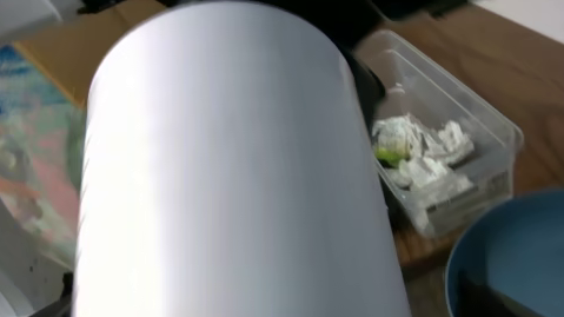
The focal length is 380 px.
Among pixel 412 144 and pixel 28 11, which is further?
pixel 412 144

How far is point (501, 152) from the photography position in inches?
14.13

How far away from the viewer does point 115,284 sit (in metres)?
0.063

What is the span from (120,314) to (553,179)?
48.2 centimetres

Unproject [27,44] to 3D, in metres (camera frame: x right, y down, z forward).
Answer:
(-0.533, -0.239, 0.794)

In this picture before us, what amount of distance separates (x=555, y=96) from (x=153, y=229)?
1.876 ft

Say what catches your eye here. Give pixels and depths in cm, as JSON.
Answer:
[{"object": "cup", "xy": [231, 200], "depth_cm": 6.6}, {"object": "green packet", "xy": [389, 154], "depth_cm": 50.9}]

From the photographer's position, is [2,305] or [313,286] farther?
[2,305]

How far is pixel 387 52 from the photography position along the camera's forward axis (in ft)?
2.000

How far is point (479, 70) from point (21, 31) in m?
0.586

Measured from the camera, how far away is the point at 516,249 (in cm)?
37.4

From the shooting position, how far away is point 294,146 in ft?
0.243

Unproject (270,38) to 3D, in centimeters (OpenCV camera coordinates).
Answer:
(-0.3, -2.6, 8.5)

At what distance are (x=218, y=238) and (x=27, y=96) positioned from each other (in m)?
1.005

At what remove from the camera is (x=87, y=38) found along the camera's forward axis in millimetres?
810

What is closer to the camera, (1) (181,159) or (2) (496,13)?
(1) (181,159)

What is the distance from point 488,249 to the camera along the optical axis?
37.6cm

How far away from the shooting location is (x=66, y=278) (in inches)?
19.77
